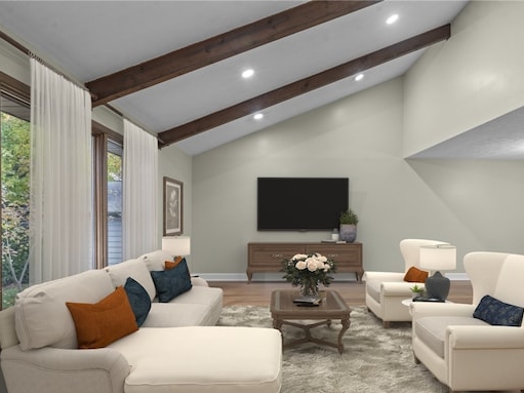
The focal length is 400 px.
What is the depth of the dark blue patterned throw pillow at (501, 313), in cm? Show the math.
Edge pixels: (476, 306), (521, 323)
Real size ≈ 37.3 cm
Size in the image = √((521 − 476)² + (323 − 306)²) = 48 px
Distance from the camera = focal length × real size / size in the image = 400 × 37.3 / 48 = 310.8 cm
